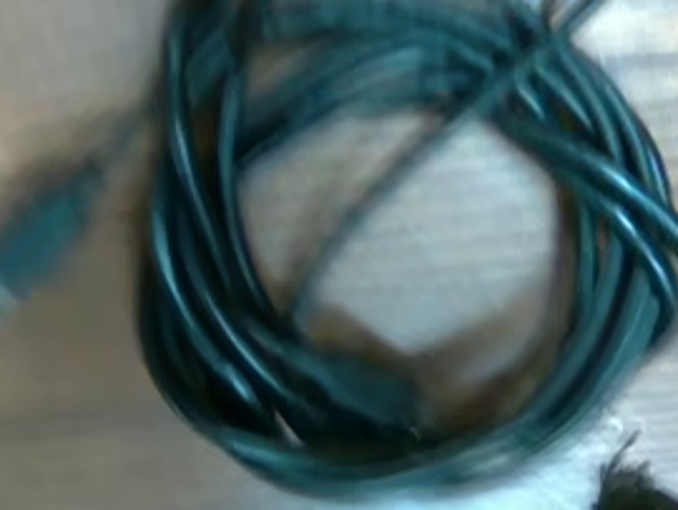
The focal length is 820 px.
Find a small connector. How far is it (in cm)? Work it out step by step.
Pixel: (41, 232)
Edge pixels: (11, 214), (59, 262)
Apparent size = √((59 - 11)² + (262 - 214)²) = 68 px
True size ≈ 1.6 cm
Distance = focal length × true size / apparent size = 820 × 1.6 / 68 = 19.3 cm
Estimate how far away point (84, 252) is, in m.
0.191
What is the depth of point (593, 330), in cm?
18.1
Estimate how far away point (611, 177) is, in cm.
17.1
